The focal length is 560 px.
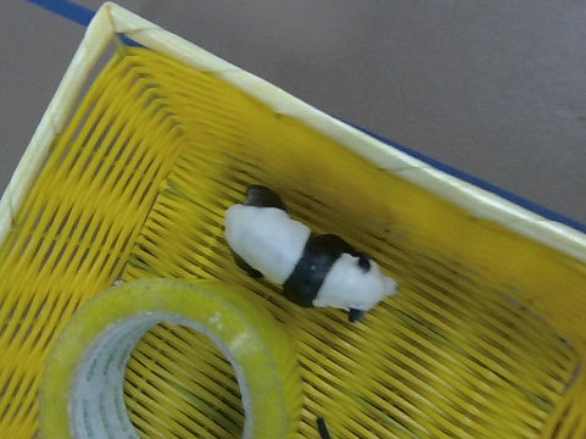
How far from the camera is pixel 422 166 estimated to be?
214 mm

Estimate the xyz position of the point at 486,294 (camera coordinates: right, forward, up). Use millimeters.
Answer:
(90, 263, -35)

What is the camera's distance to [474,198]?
0.21m

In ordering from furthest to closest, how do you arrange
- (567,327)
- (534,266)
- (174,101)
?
1. (174,101)
2. (567,327)
3. (534,266)

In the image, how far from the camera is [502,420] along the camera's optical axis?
0.832 ft

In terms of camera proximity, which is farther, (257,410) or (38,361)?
(38,361)

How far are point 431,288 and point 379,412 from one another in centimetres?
6.4

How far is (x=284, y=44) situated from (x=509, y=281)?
166 mm

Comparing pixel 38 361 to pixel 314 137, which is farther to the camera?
pixel 38 361

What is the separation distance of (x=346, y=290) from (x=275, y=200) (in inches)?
2.17

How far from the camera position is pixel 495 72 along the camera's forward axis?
286mm

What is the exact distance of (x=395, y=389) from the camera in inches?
10.54

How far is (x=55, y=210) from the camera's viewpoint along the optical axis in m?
0.26

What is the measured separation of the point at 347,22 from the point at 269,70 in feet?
0.16

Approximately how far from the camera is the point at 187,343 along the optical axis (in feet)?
0.94

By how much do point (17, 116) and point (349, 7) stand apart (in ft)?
0.65

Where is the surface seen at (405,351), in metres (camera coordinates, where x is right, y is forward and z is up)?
(0.054, 0.269, -0.063)

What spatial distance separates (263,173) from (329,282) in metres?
0.08

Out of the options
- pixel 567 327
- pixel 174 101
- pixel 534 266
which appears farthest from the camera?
pixel 174 101

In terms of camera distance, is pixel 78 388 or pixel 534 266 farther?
pixel 78 388

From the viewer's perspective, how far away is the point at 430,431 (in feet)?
0.85

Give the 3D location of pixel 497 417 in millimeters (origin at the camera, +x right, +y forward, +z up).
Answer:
(93, 255, -90)

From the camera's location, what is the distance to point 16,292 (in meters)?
0.26
